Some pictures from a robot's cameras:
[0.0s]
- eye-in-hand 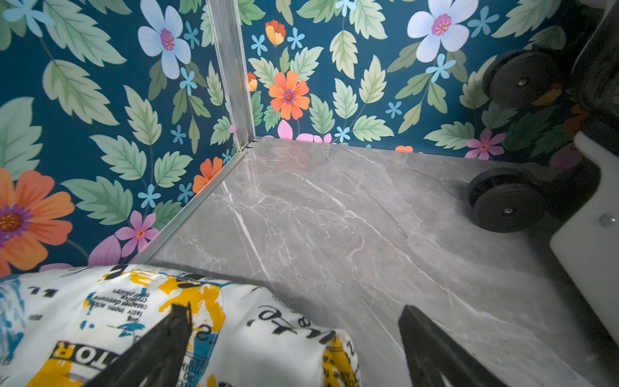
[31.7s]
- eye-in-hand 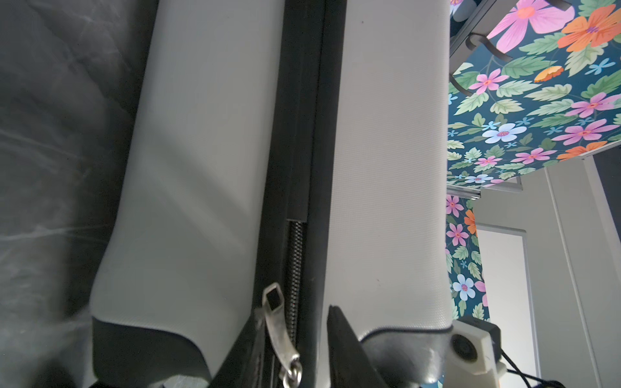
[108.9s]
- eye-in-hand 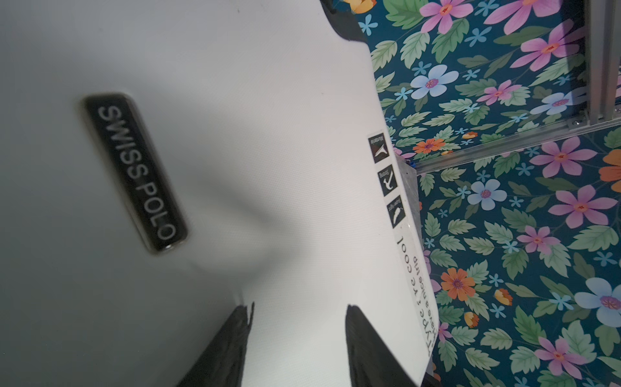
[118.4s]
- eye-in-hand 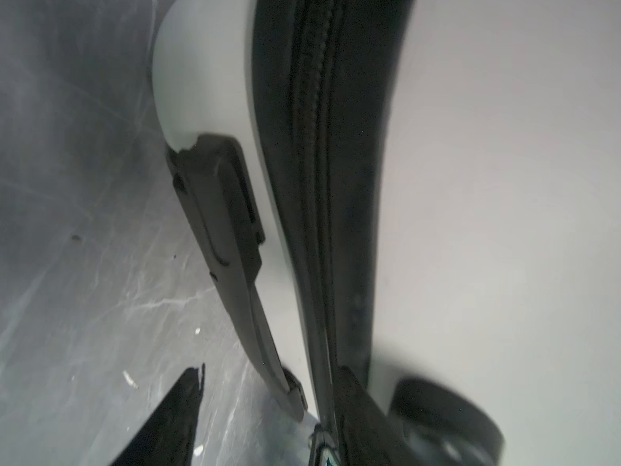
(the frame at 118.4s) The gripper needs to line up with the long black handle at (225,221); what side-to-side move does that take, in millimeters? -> 15 mm left
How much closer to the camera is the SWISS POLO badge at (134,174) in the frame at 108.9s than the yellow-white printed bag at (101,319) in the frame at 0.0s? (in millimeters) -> 82 mm
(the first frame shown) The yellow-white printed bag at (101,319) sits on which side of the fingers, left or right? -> left
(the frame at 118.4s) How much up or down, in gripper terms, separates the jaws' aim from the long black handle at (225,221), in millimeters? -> 47 mm up
